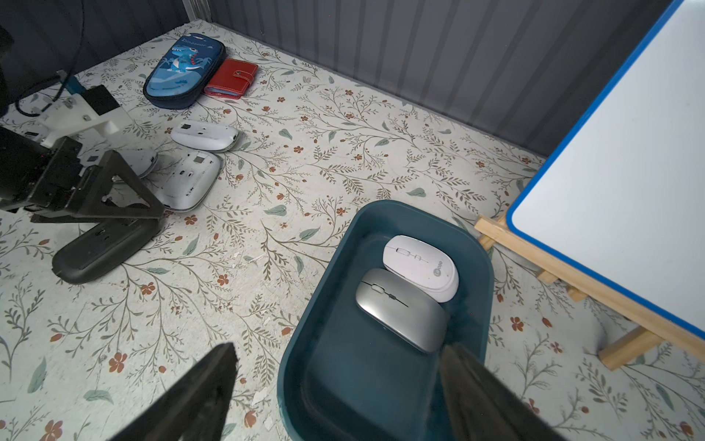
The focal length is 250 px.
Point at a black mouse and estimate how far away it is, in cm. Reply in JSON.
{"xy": [103, 248], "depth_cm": 30.4}
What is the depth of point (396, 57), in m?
0.504
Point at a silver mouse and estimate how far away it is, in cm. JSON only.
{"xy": [400, 309], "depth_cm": 27.8}
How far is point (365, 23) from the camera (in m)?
0.494
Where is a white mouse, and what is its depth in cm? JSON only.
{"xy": [419, 267], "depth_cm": 30.0}
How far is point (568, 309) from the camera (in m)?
0.319
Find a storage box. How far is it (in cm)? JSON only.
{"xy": [343, 381], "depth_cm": 26.3}
